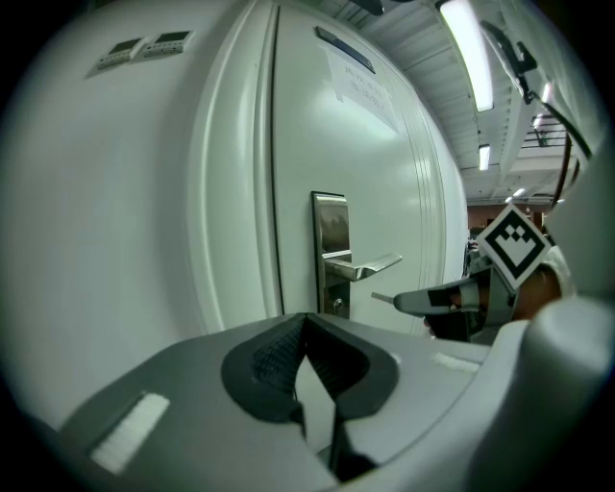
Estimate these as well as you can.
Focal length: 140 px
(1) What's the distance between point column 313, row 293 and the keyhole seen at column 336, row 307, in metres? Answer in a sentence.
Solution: Measured point to point, point column 313, row 293 and the keyhole seen at column 336, row 307 are 0.051 m apart.
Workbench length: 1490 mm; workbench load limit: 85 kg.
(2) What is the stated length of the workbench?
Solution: The stated length of the workbench is 1490 mm.
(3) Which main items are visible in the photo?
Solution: Door, lever handle, wall panels, ceiling lights, black-and-white marker, gripper
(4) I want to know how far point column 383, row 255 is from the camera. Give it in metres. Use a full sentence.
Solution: The distance from the camera to point column 383, row 255 comes out to 0.323 m.
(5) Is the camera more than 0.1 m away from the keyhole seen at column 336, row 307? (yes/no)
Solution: Yes
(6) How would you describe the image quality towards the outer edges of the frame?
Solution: The outer edges are dark and distorted by the wide-angle lens.
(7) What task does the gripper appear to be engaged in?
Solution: Possibly opening a door
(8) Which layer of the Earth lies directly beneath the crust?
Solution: The mantle
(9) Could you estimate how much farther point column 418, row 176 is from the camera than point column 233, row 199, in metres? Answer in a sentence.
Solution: The front-to-back separation from point column 233, row 199 back to point column 418, row 176 is 0.289 m.
